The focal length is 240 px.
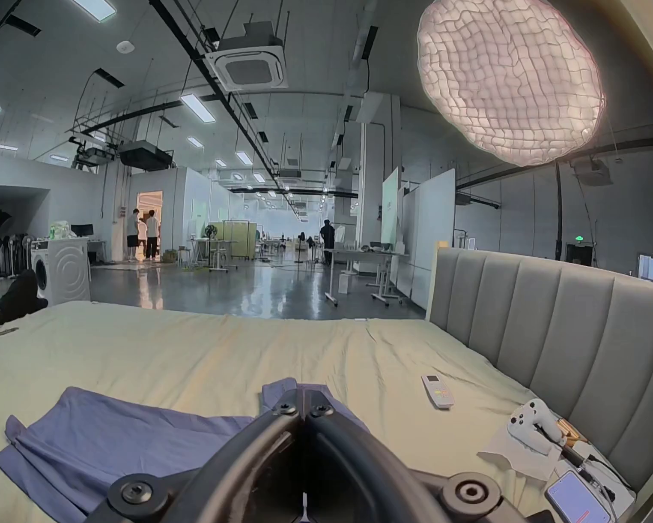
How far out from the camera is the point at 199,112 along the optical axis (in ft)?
12.662

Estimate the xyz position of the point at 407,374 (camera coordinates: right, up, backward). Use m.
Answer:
(0.223, -0.299, -0.588)

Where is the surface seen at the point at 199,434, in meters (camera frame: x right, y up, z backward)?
(-0.216, -0.295, -0.308)

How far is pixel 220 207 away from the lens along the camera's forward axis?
7.089m

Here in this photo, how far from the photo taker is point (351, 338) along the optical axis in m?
0.839

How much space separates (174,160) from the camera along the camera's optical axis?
6277mm

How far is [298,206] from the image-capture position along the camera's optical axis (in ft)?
23.113

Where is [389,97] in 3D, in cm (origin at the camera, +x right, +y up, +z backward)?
(176.6, 445.9, -558.6)

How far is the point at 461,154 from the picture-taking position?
6.758 meters

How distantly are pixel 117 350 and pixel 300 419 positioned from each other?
2.545 ft

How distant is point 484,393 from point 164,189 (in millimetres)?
8007

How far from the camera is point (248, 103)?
226.62 inches

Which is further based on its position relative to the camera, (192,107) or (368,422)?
(192,107)

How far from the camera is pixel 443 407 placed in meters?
0.434

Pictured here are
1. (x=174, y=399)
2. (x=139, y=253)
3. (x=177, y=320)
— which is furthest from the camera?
(x=139, y=253)

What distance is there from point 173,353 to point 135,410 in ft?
0.915

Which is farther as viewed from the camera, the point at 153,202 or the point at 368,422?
the point at 153,202

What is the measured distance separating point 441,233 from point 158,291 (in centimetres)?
416.1

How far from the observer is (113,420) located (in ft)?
0.860

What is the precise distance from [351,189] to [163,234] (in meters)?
5.786

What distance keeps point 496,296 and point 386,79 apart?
241.97 inches

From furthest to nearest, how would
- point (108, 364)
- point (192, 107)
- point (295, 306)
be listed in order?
point (192, 107), point (295, 306), point (108, 364)
